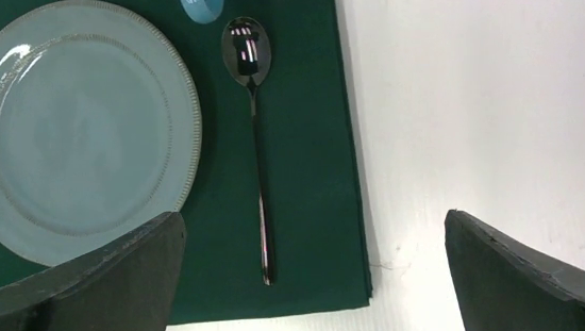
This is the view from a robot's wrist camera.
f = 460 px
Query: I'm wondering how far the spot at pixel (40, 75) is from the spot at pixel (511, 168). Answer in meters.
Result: Looks like 0.399m.
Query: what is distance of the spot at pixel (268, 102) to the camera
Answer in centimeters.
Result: The depth is 37.4cm.
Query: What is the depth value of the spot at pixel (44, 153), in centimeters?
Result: It's roughly 40.5cm from the lens.
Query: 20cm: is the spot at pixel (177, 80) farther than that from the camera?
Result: Yes.
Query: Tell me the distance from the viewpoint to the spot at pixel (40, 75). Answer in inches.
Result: Its depth is about 16.0in.
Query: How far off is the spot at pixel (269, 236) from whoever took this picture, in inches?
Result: I'd estimate 14.5in.
